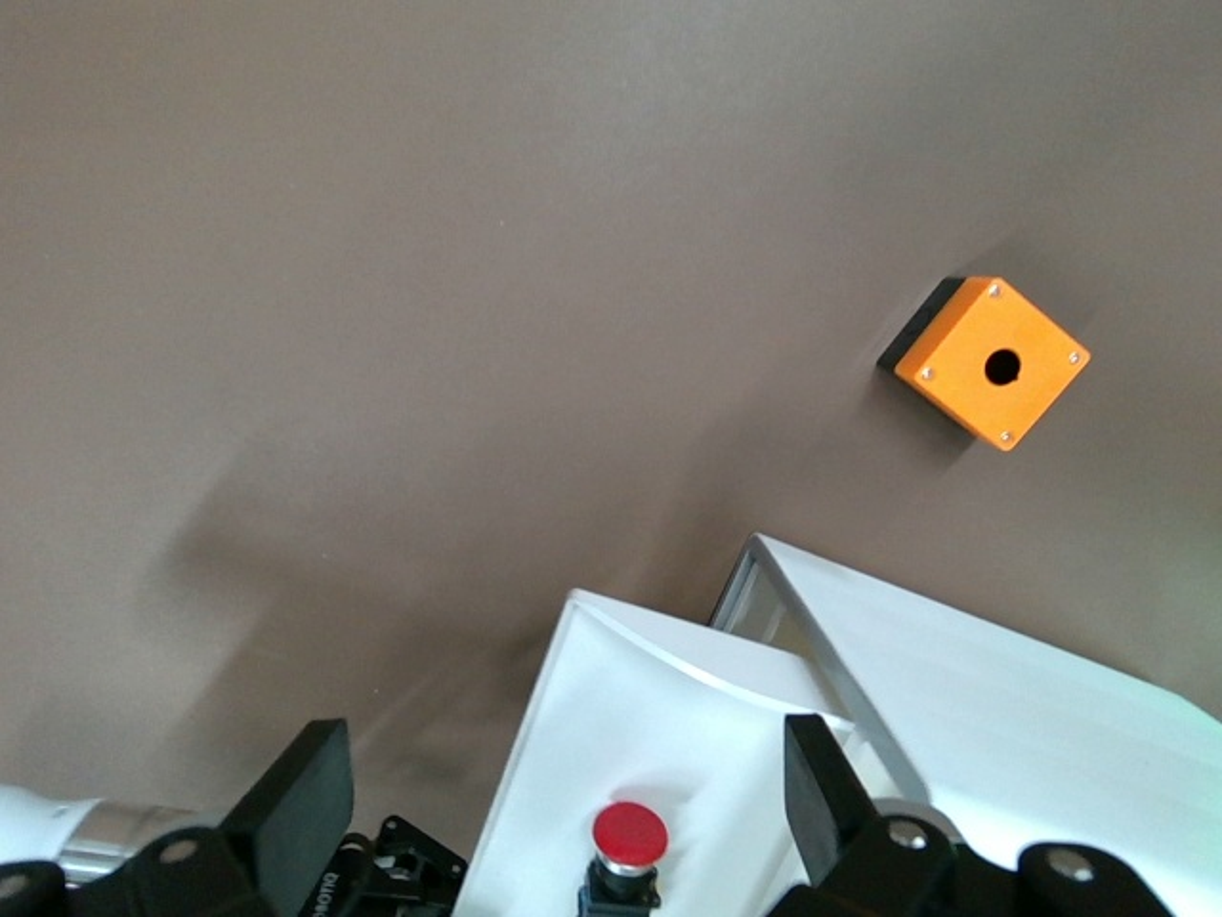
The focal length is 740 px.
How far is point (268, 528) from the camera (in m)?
0.507
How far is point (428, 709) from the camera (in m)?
0.546
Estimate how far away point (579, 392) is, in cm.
48.7
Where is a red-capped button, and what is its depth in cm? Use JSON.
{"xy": [631, 835], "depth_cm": 35.3}
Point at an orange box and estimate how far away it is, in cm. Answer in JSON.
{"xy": [978, 348], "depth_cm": 42.2}
